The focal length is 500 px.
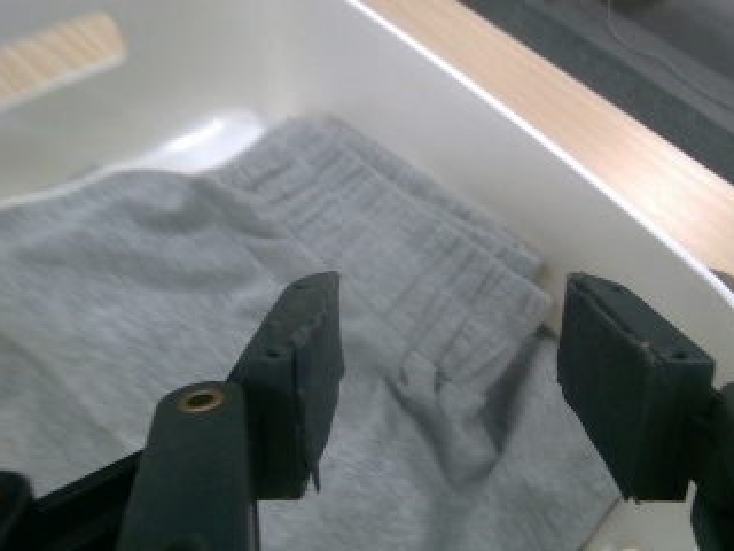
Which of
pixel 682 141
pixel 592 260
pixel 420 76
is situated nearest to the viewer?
pixel 592 260

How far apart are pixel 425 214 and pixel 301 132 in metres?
0.071

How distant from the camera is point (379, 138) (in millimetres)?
223

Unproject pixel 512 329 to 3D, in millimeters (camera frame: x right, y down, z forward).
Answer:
(50, 18, 167)

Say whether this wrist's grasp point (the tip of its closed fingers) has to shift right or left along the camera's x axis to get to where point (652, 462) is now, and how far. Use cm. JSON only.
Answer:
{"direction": "right", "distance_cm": 2.5}

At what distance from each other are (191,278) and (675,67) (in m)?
1.703

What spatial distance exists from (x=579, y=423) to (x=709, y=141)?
4.845 ft

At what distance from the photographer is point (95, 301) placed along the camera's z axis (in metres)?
0.186

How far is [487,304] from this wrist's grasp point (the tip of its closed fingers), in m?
0.061

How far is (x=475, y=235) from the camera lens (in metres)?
0.178

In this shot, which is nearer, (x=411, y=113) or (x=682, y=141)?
(x=411, y=113)

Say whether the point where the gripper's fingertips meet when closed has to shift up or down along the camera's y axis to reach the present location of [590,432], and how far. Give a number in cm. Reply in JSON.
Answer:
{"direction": "down", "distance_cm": 2.1}

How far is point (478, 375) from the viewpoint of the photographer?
16.7 centimetres

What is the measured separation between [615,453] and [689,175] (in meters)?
0.277

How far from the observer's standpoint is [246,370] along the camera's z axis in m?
0.066

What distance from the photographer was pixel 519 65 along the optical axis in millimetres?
331

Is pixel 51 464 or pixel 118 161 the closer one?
pixel 51 464

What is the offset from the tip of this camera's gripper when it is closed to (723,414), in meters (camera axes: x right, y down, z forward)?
(0.030, 0.012, -0.049)

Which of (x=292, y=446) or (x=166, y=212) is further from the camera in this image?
(x=166, y=212)

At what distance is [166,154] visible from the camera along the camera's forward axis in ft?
0.902

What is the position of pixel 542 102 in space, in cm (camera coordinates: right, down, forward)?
(11.4, -11.2, 31.5)

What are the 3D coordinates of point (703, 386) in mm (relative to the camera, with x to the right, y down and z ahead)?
(47, 16, 66)

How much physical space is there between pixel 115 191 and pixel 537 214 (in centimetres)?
16.0

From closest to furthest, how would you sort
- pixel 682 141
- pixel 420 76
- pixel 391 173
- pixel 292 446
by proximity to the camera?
pixel 292 446, pixel 420 76, pixel 391 173, pixel 682 141

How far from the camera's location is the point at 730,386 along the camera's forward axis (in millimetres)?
65

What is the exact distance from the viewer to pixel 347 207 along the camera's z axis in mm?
205

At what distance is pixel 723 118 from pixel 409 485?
162.1cm
